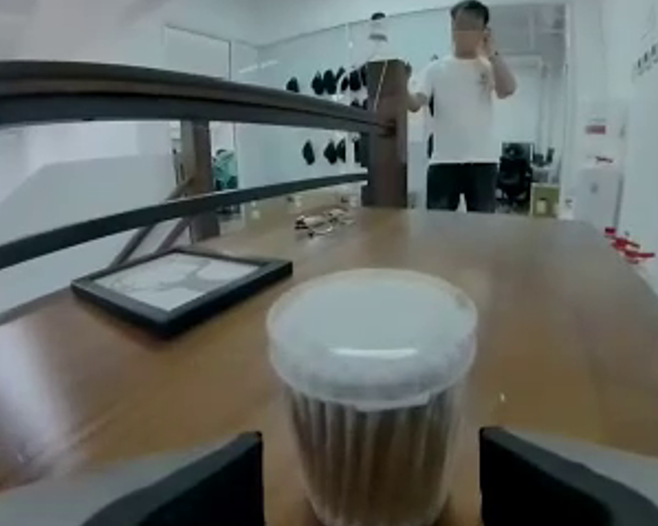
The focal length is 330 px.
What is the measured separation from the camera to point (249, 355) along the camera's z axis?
21.1cm

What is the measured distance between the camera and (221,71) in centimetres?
349.1

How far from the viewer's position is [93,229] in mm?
458

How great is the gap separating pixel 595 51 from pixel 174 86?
330.6cm

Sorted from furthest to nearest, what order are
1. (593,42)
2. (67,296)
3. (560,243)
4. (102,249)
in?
1. (593,42)
2. (102,249)
3. (560,243)
4. (67,296)

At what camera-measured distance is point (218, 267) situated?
1.208 ft

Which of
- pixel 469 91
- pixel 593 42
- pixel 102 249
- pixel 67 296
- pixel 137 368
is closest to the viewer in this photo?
pixel 137 368

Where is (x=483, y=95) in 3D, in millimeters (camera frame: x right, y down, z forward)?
(769, -872, 1497)

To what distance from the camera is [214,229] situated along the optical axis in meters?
2.321

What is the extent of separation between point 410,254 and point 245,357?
0.252m

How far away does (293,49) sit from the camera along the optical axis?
137.57 inches

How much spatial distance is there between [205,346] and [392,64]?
142.5cm

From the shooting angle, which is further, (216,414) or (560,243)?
(560,243)

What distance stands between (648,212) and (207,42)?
415.2 cm

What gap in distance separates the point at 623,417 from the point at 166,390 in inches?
9.61

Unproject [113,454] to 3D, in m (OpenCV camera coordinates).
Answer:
(-0.103, 0.087, 0.131)

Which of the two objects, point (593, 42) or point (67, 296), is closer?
point (67, 296)

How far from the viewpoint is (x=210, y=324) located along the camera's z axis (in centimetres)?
25.8

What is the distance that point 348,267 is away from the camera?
14.23 inches

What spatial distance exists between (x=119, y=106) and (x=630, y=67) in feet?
8.217

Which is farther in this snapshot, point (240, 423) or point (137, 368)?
point (137, 368)

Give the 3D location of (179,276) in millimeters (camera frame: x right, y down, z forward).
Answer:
(-160, 13, 346)

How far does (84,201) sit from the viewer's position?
1.629 m
